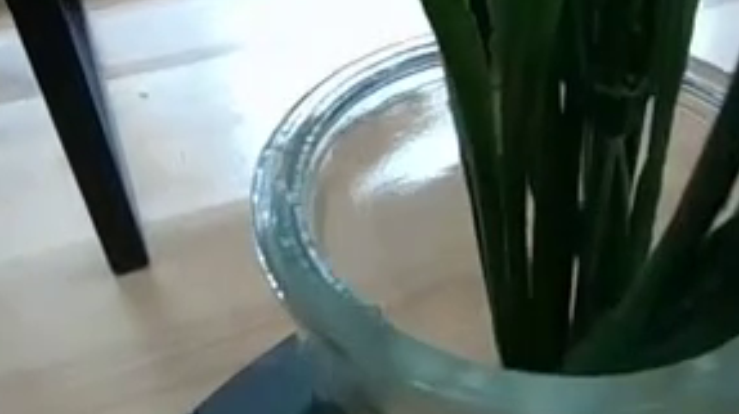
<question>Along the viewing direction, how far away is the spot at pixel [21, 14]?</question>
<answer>196mm.</answer>
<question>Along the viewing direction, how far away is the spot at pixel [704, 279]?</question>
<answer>64mm.</answer>
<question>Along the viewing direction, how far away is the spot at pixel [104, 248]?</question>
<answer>251mm.</answer>
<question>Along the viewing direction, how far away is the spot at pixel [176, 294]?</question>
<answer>250mm.</answer>
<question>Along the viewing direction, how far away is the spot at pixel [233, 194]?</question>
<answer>282mm.</answer>
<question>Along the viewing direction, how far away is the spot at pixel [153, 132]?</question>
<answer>309mm.</answer>
